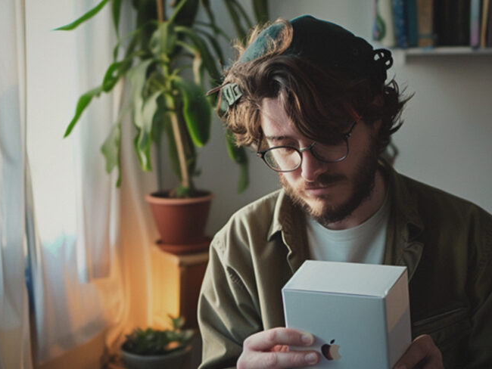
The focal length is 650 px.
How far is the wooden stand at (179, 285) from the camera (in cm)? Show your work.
Edge pixels: (155, 243), (155, 326)
Physical span ≈ 30.0 cm
Span in the image = 326 - 243 = 83 px
Distance from the camera = focal length × physical span / span in the image = 650 × 30.0 / 83 = 234.9 cm
